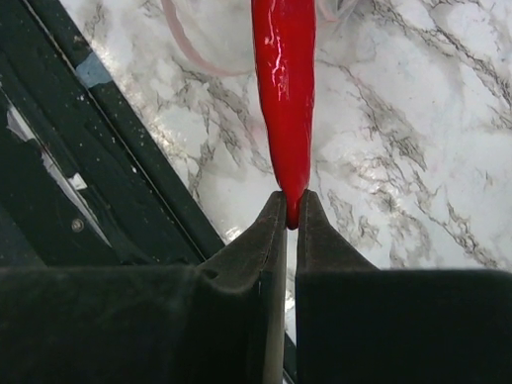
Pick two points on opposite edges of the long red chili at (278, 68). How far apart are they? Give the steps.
Physical size ≈ 2.4 cm
Edges: (256, 68), (313, 68)
Apparent size = 313 − 256 = 57 px
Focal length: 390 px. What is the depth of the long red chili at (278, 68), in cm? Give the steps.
Distance = focal length × physical size ÷ apparent size = 390 × 2.4 ÷ 57 = 16.4 cm
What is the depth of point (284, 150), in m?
0.155
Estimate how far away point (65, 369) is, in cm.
2.9
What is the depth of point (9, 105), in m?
0.373
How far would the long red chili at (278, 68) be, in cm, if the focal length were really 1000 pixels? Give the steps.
Distance = focal length × physical size ÷ apparent size = 1000 × 2.4 ÷ 57 = 42.1 cm
